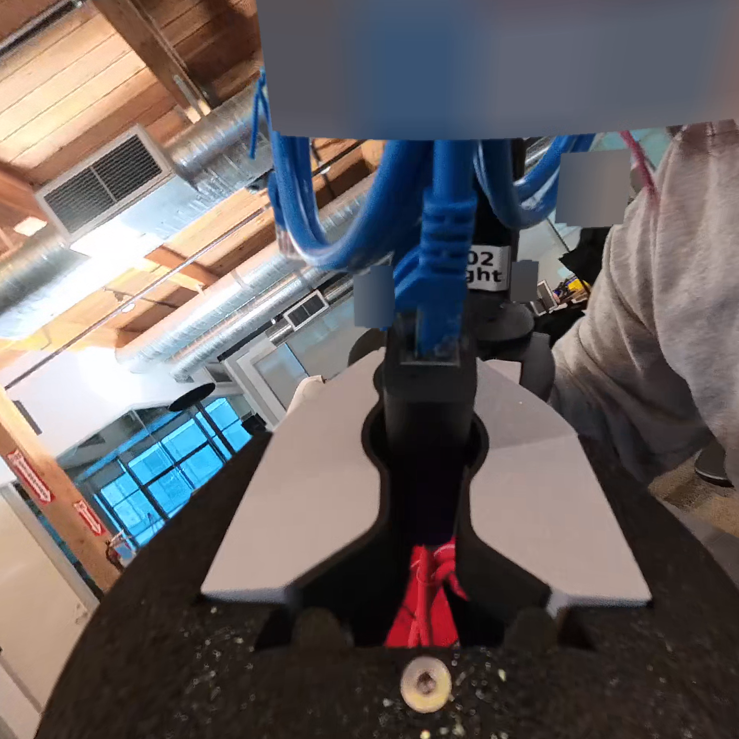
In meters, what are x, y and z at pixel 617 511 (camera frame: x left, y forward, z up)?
(-0.045, 0.069, -0.026)

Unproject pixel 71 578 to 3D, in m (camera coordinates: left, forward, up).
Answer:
(2.920, 4.555, -2.102)

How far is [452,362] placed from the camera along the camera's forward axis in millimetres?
83

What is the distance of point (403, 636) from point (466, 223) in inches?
5.56

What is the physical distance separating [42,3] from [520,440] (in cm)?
324.9

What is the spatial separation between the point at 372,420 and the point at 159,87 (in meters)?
3.709

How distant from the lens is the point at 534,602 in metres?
0.060

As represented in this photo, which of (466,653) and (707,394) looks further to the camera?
(707,394)

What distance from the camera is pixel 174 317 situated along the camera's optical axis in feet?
16.661

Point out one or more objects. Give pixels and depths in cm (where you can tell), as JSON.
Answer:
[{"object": "blue cable plug", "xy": [435, 280]}, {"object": "black coupler", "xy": [427, 410], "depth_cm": 8.2}]

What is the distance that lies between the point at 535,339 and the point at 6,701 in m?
4.972

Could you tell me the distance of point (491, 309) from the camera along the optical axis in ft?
0.708

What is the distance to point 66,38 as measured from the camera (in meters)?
2.522

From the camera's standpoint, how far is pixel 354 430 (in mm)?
96

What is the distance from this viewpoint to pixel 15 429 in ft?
11.248

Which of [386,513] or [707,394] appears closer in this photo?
[386,513]

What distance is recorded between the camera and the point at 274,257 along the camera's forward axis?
16.262 ft
